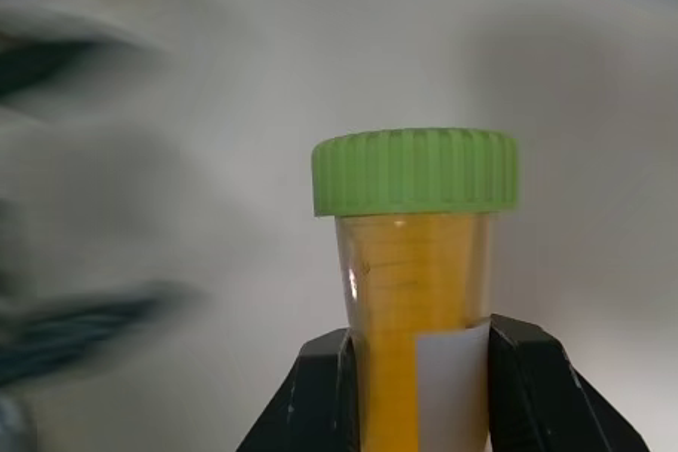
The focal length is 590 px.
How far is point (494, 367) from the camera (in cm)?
9.1
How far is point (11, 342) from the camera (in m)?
0.142
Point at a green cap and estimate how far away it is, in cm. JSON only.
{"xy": [408, 168], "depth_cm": 7.9}
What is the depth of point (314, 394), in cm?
7.7
